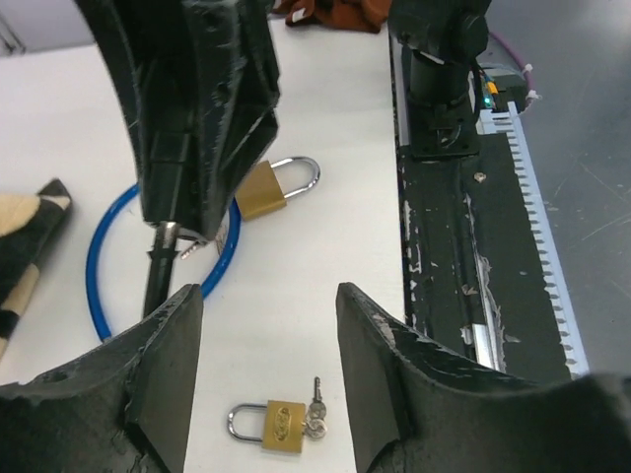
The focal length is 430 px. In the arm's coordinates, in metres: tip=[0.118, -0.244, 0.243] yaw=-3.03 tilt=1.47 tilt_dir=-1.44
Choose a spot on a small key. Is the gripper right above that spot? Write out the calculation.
Small key: at (316, 413)
Spot straight below the gripper: (344, 420)
Offset right in the image ≈ -0.021 m
Offset up in the image ≈ 0.006 m
Image right, in the arm's axes = (cos(yaw), sin(yaw)) = (cos(-3.03), sin(-3.03)) = (-0.994, -0.111)
Image up, in the arm's axes = (-sin(yaw), cos(yaw)) = (0.111, -0.994)
Move = offset right · image right + offset up · image up = -0.021 · (-0.994, -0.111) + 0.006 · (0.111, -0.994) = (0.022, -0.004) m
Target = tip + move = (0.118, -0.244) + (0.022, -0.004) = (0.140, -0.248) m
Length of the move = √(0.022² + (-0.004)²) = 0.022 m
Lined up (within 0.02 m)? 0.022 ≥ 0.02, so no
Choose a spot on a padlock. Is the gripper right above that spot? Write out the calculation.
Padlock: at (261, 197)
Spot straight below the gripper: (344, 420)
Offset right in the image ≈ -0.064 m
Offset up in the image ≈ 0.226 m
Image right, in the arm's axes = (cos(yaw), sin(yaw)) = (cos(-3.03), sin(-3.03)) = (-0.994, -0.111)
Image up, in the arm's axes = (-sin(yaw), cos(yaw)) = (0.111, -0.994)
Move = offset right · image right + offset up · image up = -0.064 · (-0.994, -0.111) + 0.226 · (0.111, -0.994) = (0.089, -0.218) m
Target = tip + move = (0.118, -0.244) + (0.089, -0.218) = (0.207, -0.462) m
Length of the move = √(0.089² + (-0.218)²) = 0.235 m
Lined up (within 0.02 m)? 0.235 ≥ 0.02, so no
